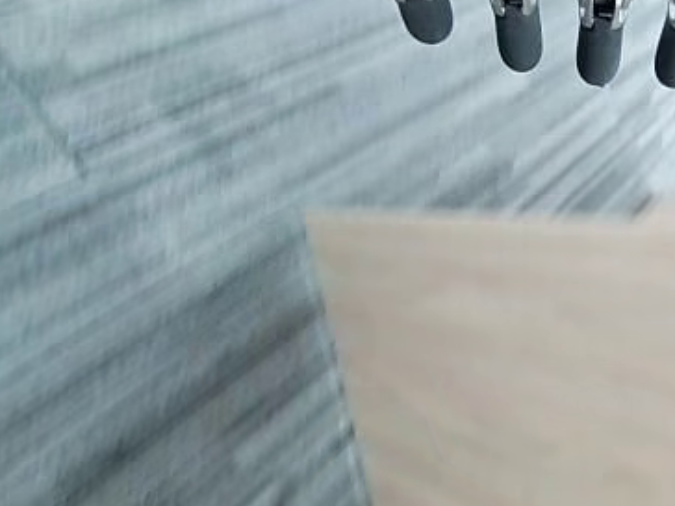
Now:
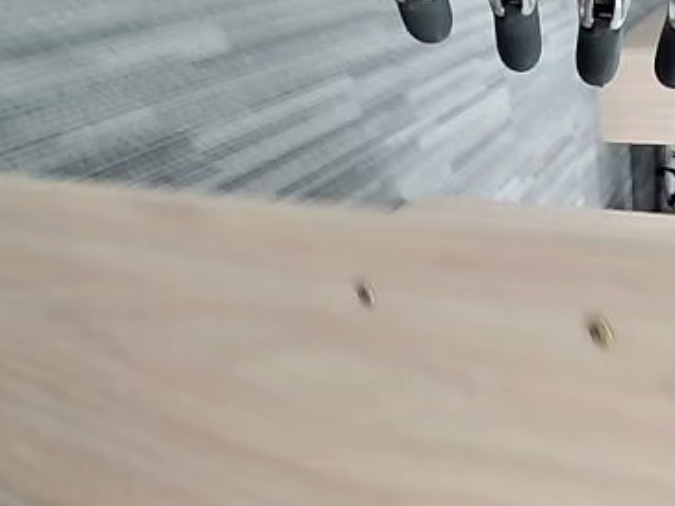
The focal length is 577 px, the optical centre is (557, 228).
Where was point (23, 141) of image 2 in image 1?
[430, 183]
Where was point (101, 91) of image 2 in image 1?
[469, 135]
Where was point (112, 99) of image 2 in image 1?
[475, 140]
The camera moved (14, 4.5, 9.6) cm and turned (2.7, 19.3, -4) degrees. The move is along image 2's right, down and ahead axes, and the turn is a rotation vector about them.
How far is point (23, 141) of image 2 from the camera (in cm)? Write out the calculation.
Same point in image 1: (430, 183)
Lens distortion: small
Without the rotation = (430, 183) rotated by (-2.7, -19.3, 4) degrees = (205, 188)
Shift in x = 205 - 23 = 182 px
Pixels from centre = 205 - 557 = -352 px
Depth = (focal length * move right - pixels from centre * move ahead) / shift = (577 * 14 - (-352) * 9.6) / 182 = (8078 - (-3379.2)) / 182 = 11457.2 / 182 = 63.0 cm
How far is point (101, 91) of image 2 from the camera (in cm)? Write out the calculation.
Same point in image 1: (469, 135)
Lens distortion: small
Without the rotation = (469, 135) rotated by (-2.7, -19.3, 4) degrees = (259, 140)
Shift in x = 259 - 101 = 158 px
Pixels from centre = 259 - 557 = -298 px
Depth = (focal length * move right - pixels from centre * move ahead) / shift = (577 * 14 - (-298) * 9.6) / 158 = (8078 - (-2860.8)) / 158 = 10938.8 / 158 = 69.2 cm
